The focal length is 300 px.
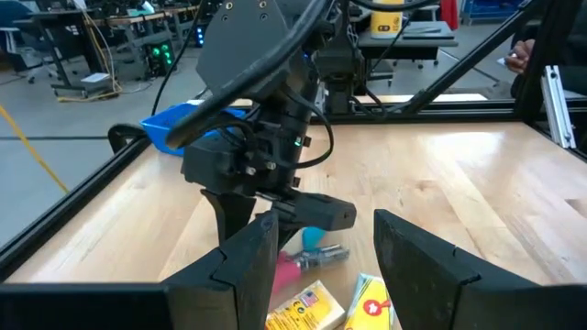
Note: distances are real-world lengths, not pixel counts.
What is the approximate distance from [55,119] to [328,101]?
3581 mm

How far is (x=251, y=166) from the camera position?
8.64 inches

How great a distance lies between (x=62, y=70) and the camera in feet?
11.909

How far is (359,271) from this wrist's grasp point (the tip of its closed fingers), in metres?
0.202

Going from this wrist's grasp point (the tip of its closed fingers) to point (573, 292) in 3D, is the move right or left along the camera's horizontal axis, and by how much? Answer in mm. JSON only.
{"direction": "right", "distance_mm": 24}

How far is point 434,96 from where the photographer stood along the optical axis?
0.552 meters

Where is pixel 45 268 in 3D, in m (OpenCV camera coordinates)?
(-0.261, 0.104, 0.306)

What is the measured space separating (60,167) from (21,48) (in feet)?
11.827

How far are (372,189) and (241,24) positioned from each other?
0.953ft

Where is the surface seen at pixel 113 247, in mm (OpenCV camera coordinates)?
(-204, 88, 329)

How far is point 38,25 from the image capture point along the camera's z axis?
11.188 ft

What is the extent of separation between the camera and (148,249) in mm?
322

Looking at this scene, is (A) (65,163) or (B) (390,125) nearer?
(B) (390,125)

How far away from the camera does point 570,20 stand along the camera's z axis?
1.554ft

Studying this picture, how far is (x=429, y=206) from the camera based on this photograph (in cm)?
36.4

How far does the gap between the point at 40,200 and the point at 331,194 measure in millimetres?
2233

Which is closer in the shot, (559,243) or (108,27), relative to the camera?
(559,243)

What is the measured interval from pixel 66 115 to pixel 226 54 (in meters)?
3.865

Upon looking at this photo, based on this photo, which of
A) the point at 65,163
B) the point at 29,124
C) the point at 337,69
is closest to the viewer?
the point at 337,69

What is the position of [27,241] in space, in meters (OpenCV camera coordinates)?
(-0.296, 0.081, 0.324)

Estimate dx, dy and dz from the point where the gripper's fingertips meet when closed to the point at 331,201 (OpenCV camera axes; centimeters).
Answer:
(1.7, 0.6, 11.6)

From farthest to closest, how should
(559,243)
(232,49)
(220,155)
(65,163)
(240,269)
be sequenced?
1. (65,163)
2. (559,243)
3. (220,155)
4. (232,49)
5. (240,269)

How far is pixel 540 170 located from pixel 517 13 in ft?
0.867

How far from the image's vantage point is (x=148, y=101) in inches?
134.48

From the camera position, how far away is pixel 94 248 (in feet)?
1.075

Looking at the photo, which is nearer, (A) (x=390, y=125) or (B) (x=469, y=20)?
(A) (x=390, y=125)

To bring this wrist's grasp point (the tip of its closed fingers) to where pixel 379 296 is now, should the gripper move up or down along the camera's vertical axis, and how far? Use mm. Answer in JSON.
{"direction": "down", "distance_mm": 87}
